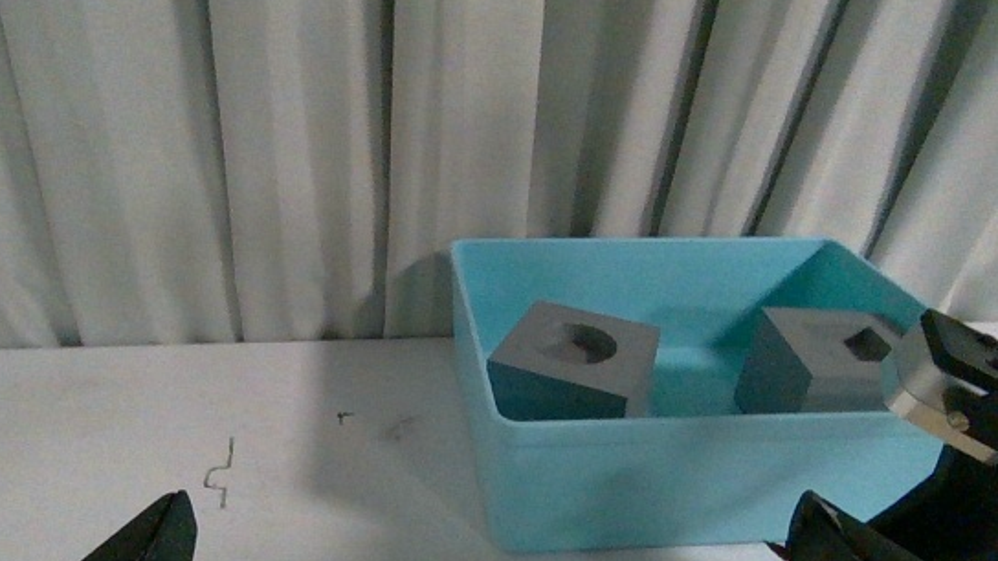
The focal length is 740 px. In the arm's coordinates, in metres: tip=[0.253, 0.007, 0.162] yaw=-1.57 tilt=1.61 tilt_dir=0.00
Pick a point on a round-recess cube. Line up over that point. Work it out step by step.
Round-recess cube: pixel (575, 363)
Going straight down, the gripper lands: below the image
Error right in the image ≈ 0.101 m
Error up in the image ≈ 0.317 m
Image right, in the arm's axes = (cos(yaw), sin(yaw)) = (cos(-1.57), sin(-1.57)) = (0.001, -1.000)
Image up, in the arm's axes = (-sin(yaw), cos(yaw)) = (1.000, 0.001)
Move = error right × image right + error up × image up = 0.101 × (0.001, -1.000) + 0.317 × (1.000, 0.001) = (0.317, -0.101) m
New position = tip + move = (0.253, 0.007) + (0.317, -0.101) = (0.570, -0.094) m
Length of the move = √(0.317² + (-0.101)²) = 0.333 m
Lined up to begin with (within 0.02 m)? 0.333 ≥ 0.02, so no
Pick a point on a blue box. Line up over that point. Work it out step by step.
Blue box: pixel (632, 479)
Going straight down, the gripper lands: below the image
Error right in the image ≈ 0.119 m
Error up in the image ≈ 0.237 m
Image right, in the arm's axes = (cos(yaw), sin(yaw)) = (cos(-1.57), sin(-1.57)) = (0.001, -1.000)
Image up, in the arm's axes = (-sin(yaw), cos(yaw)) = (1.000, 0.001)
Move = error right × image right + error up × image up = 0.119 × (0.001, -1.000) + 0.237 × (1.000, 0.001) = (0.237, -0.119) m
New position = tip + move = (0.253, 0.007) + (0.237, -0.119) = (0.490, -0.112) m
Length of the move = √(0.237² + (-0.119)²) = 0.265 m
Lined up to begin with (within 0.02 m)? 0.265 ≥ 0.02, so no
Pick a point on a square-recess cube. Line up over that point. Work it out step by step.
Square-recess cube: pixel (815, 360)
Going straight down, the gripper lands: below the image
Error right in the image ≈ 0.255 m
Error up in the image ≈ 0.323 m
Image right, in the arm's axes = (cos(yaw), sin(yaw)) = (cos(-1.57), sin(-1.57)) = (0.001, -1.000)
Image up, in the arm's axes = (-sin(yaw), cos(yaw)) = (1.000, 0.001)
Move = error right × image right + error up × image up = 0.255 × (0.001, -1.000) + 0.323 × (1.000, 0.001) = (0.323, -0.255) m
New position = tip + move = (0.253, 0.007) + (0.323, -0.255) = (0.576, -0.248) m
Length of the move = √(0.323² + (-0.255)²) = 0.412 m
Lined up to begin with (within 0.02 m)? 0.412 ≥ 0.02, so no
